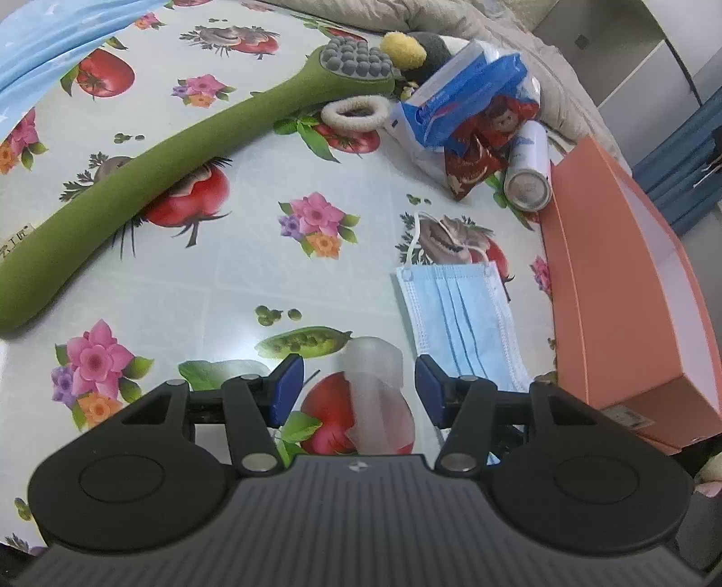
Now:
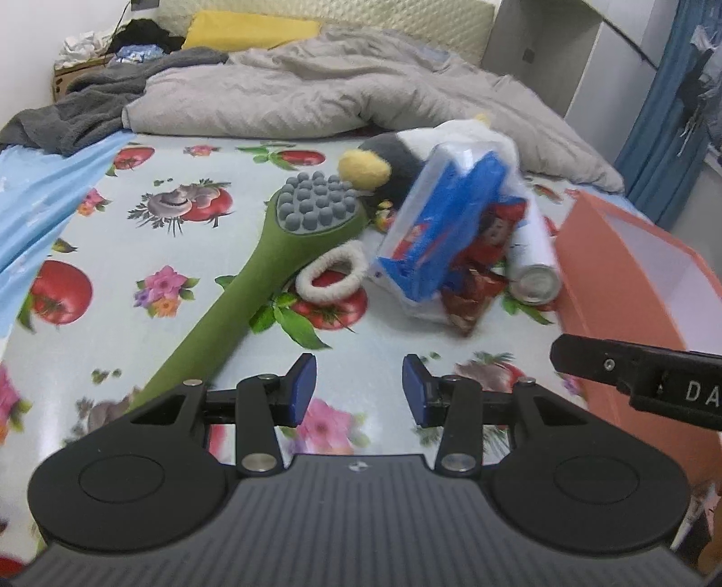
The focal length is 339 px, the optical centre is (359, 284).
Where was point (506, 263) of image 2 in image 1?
[506, 167]
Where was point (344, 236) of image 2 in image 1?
[373, 91]
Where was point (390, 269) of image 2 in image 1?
[408, 114]
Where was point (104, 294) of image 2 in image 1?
[143, 84]
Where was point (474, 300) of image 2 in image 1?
[473, 164]
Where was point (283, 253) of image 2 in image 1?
[318, 83]
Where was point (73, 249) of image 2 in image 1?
[124, 47]
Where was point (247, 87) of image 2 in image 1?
out of view
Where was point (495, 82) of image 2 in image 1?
[541, 47]
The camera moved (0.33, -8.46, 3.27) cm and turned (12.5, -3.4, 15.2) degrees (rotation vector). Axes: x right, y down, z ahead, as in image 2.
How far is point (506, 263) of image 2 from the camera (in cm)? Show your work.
Match in image 1: (506, 167)
Lens distortion: too large to triangulate
Depth by eye ≈ 36.4 cm
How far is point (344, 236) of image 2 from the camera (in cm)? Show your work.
Match in image 1: (373, 91)
Lens distortion: too large to triangulate
Depth by eye ≈ 31.9 cm
